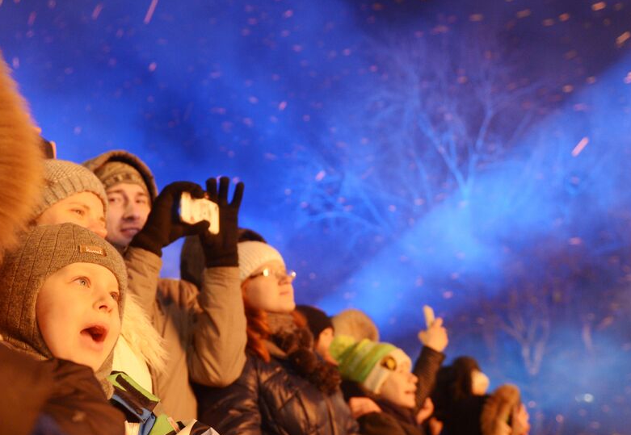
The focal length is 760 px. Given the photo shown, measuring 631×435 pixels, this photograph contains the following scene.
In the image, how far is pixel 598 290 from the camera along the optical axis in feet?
85.1

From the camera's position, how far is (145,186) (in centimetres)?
358

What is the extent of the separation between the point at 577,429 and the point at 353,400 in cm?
4491

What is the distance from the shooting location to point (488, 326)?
2349 cm

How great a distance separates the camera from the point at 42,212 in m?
2.54

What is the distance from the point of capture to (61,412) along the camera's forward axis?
1.05 m

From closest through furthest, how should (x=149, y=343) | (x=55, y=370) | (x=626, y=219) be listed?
1. (x=55, y=370)
2. (x=149, y=343)
3. (x=626, y=219)

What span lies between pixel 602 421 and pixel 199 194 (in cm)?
4923

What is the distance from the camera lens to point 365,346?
499cm

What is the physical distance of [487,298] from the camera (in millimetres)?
22262

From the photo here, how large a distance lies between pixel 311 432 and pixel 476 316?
20.8m

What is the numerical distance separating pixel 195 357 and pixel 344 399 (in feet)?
4.96

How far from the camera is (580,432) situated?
45089 millimetres

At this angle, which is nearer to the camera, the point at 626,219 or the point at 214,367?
the point at 214,367

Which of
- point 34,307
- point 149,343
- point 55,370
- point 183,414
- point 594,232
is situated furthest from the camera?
point 594,232

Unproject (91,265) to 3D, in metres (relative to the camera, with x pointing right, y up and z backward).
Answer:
(-0.55, -0.12, -1.87)

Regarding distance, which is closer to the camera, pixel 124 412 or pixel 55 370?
pixel 55 370

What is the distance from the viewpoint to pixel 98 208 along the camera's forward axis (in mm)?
2712

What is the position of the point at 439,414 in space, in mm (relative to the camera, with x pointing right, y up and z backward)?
(1046, -1672, -6324)

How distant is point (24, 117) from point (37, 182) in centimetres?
14

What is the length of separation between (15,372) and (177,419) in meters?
2.14

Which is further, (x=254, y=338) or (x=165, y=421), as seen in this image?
(x=254, y=338)

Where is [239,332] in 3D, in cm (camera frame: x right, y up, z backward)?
(-32, -49, -315)
